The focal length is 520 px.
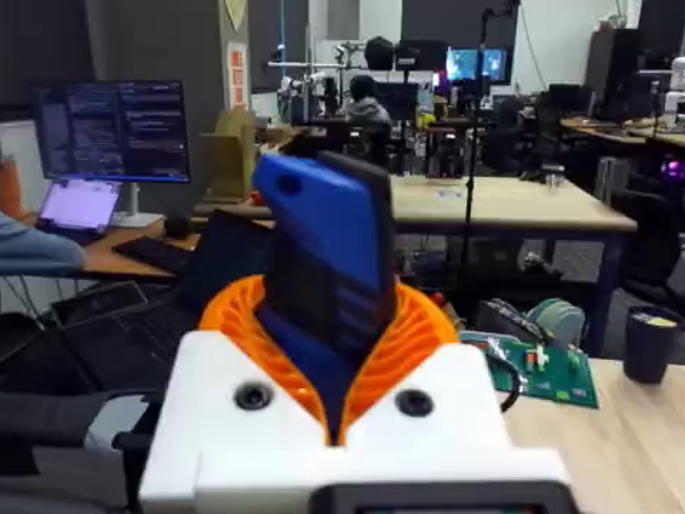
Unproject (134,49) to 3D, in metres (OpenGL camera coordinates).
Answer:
(-1.083, 1.084, -2.664)

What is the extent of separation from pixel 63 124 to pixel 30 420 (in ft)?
6.13

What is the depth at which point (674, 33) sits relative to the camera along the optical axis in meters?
5.33

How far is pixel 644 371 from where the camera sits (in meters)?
0.79

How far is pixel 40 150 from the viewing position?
198.2cm

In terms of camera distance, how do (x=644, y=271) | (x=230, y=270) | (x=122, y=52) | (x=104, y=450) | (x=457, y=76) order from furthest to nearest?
(x=457, y=76) > (x=122, y=52) > (x=644, y=271) > (x=230, y=270) > (x=104, y=450)

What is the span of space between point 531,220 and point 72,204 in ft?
5.84

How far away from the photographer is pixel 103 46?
8.838ft

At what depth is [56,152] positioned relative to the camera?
6.459ft

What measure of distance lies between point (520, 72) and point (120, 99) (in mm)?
5157

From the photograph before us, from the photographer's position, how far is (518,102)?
553.6 centimetres

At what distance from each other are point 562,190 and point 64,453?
99.87 inches

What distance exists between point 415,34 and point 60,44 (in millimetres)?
3672

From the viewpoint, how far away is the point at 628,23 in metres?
5.45

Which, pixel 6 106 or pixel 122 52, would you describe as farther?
pixel 122 52

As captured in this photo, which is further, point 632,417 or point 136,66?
point 136,66

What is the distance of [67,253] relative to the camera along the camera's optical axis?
1.56 m

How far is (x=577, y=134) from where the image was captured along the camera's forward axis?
490.5 centimetres

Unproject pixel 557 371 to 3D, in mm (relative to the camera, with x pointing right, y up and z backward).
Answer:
(324, -174, -805)

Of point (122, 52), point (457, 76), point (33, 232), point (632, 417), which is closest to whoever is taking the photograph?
point (632, 417)

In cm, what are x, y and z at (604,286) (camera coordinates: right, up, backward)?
(99.6, -11.1, -203.1)

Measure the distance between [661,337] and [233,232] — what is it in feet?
2.67

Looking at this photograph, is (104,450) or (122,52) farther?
(122,52)
